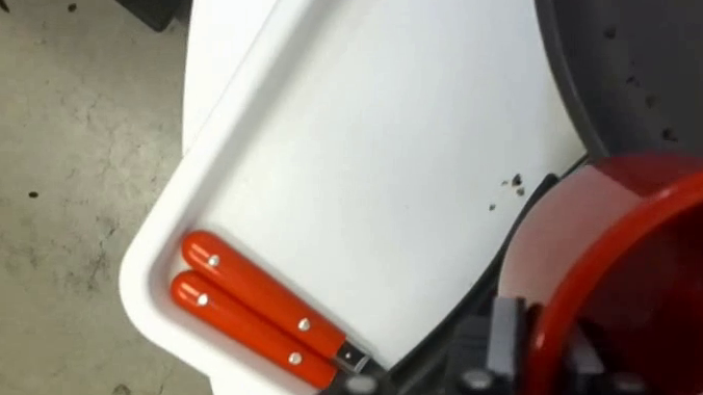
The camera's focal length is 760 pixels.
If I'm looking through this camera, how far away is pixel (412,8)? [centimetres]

Close to 33.1 centimeters.

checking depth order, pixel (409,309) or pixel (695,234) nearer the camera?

Looks like pixel (695,234).

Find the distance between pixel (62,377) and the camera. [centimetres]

Somewhere near 117.3 centimeters.

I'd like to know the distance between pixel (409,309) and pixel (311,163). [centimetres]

It comes to 8.1 centimeters.

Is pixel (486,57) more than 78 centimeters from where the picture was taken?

No

